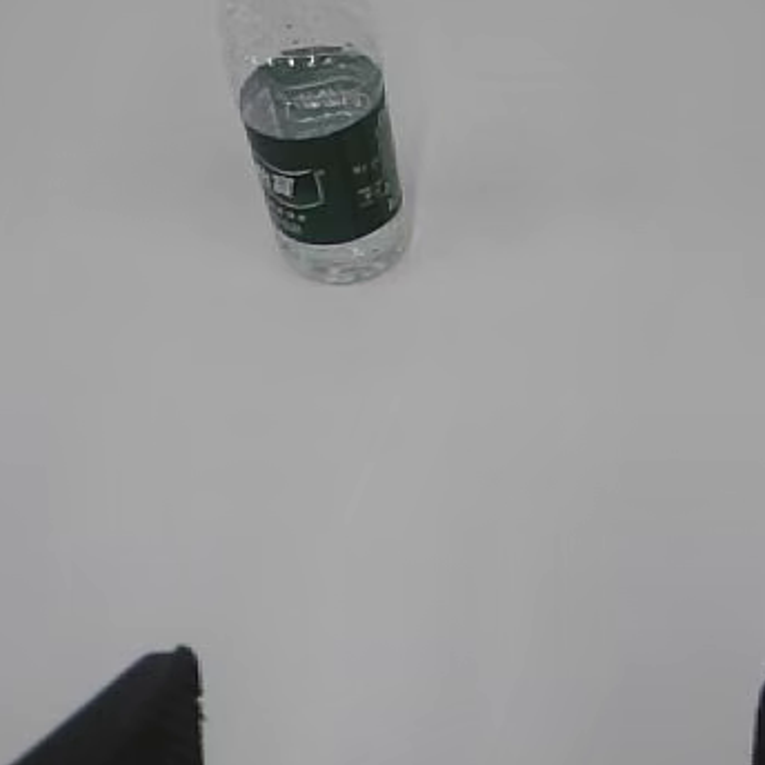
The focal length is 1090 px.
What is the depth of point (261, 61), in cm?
40.4
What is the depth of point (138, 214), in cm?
51.7
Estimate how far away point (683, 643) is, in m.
0.37
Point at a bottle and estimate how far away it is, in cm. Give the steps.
Location: (301, 45)
Opposite edges: (247, 133), (386, 103)
Span in the image = √((386 - 247)² + (133 - 103)²) = 142 px
Physical span ≈ 5.5 cm
Depth = focal length × physical span / span in the image = 1090 × 5.5 / 142 = 42.2 cm
